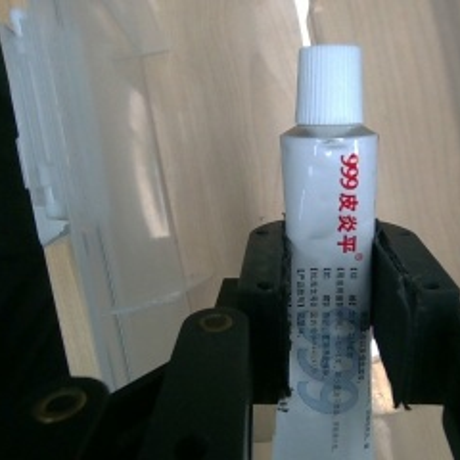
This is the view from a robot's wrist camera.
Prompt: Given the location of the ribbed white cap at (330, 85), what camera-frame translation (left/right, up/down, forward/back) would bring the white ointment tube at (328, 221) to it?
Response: 0.0 in to the right; 1.1 in up; 0.0 in forward.

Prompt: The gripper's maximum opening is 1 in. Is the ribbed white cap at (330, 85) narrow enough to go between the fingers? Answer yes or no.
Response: Yes.

